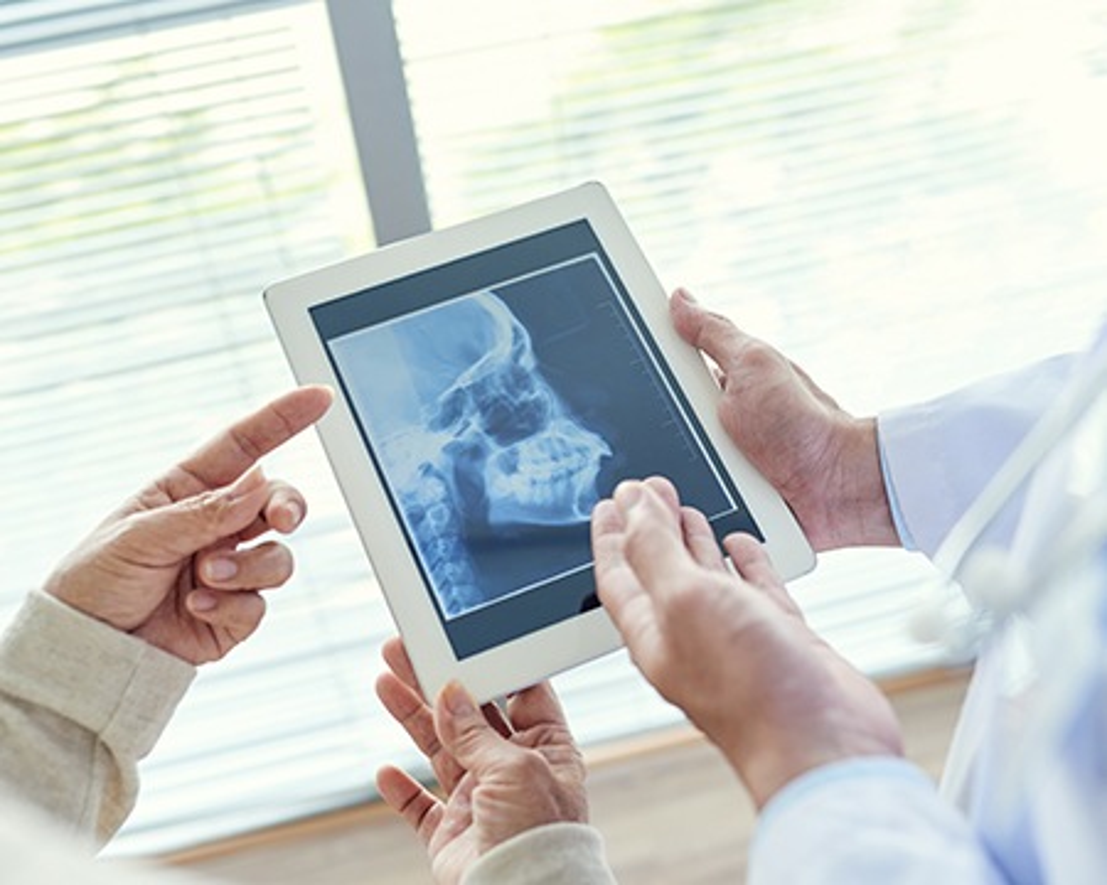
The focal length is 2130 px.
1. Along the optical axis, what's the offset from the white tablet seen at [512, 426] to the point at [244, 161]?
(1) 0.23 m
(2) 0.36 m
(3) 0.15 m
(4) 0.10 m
2
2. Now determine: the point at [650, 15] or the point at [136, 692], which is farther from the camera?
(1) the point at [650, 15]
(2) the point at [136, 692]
1
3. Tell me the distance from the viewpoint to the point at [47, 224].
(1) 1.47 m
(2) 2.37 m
1
